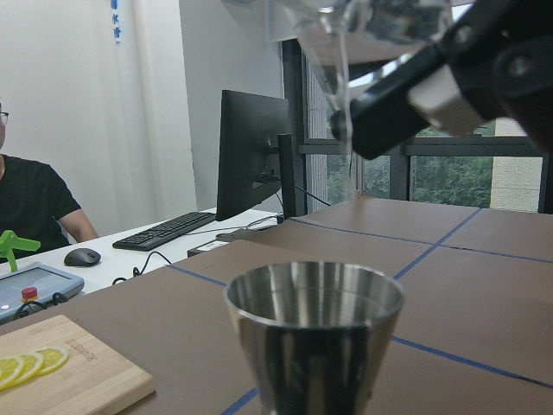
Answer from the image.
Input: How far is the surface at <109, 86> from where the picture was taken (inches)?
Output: The surface at <109, 86> sits about 103.6 inches away.
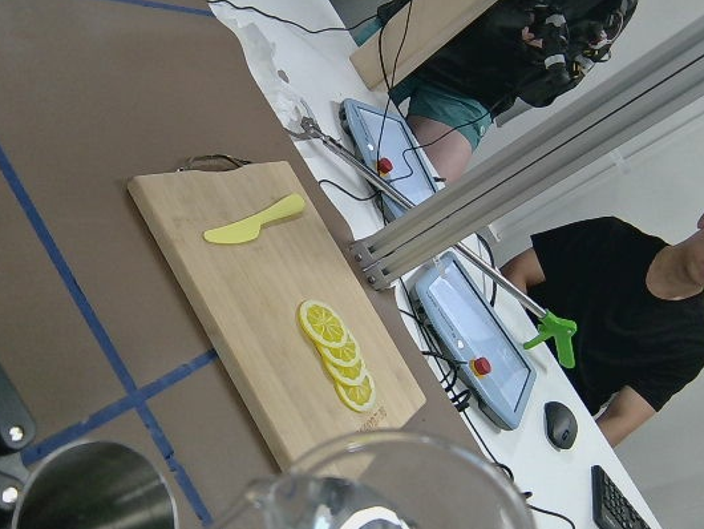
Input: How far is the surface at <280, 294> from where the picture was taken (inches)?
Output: The surface at <280, 294> sits about 23.9 inches away.
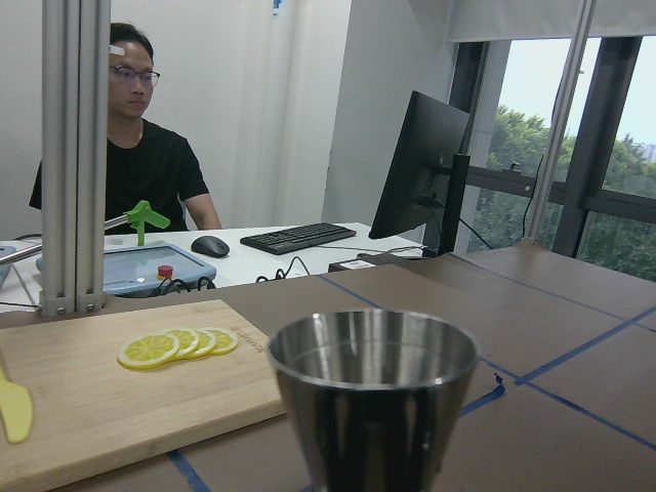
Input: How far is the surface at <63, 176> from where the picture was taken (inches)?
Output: The surface at <63, 176> sits about 20.6 inches away.
